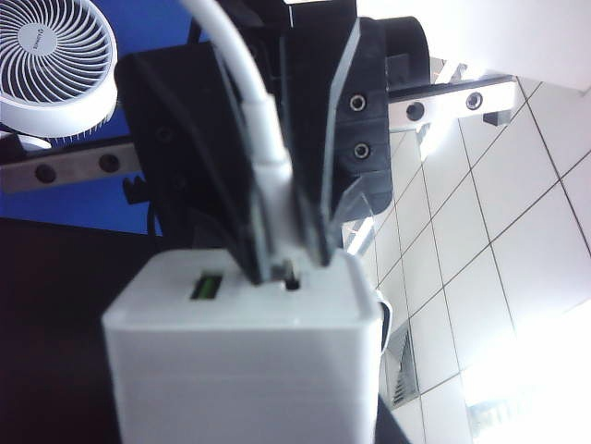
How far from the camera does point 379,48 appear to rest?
0.145 meters

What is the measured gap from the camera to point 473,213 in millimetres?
3545

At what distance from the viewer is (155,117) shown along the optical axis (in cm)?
13.8

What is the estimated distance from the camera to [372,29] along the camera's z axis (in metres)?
0.142

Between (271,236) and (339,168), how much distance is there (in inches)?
2.84

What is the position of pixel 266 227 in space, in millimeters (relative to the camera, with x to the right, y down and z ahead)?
(-8, 1, 93)

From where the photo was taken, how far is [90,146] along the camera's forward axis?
0.462 feet

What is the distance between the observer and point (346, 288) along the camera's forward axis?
8.3 cm

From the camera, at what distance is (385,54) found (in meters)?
0.147

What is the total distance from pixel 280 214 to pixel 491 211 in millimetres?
3578

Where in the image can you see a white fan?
[56, 47]

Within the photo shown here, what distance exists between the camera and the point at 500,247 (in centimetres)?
314.6

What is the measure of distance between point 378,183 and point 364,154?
0.013 metres

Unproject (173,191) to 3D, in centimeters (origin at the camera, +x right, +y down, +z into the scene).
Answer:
(-4.4, -1.0, 14.5)
